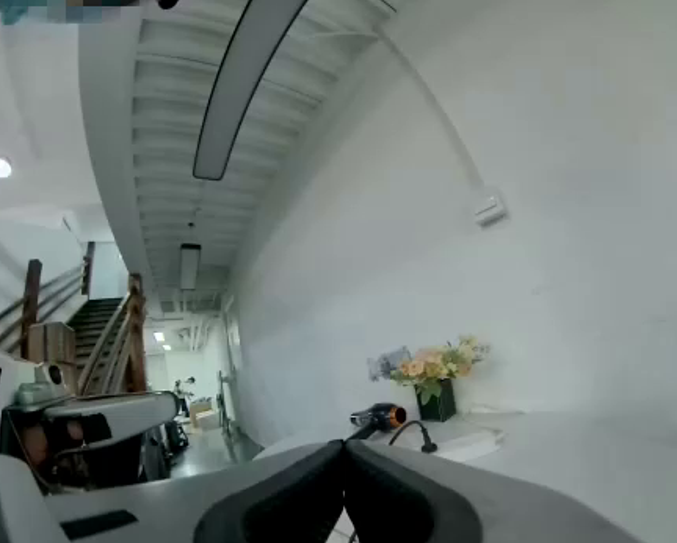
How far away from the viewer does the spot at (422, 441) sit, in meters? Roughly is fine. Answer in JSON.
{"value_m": 0.49}
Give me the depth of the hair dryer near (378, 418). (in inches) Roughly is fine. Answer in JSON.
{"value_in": 24}
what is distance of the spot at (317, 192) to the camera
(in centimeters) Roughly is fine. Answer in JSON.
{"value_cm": 153}
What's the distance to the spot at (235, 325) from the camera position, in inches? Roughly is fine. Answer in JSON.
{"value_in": 129}
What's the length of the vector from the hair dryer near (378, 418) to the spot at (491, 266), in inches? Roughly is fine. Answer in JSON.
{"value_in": 23}
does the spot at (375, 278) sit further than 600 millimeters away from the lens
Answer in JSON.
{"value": true}
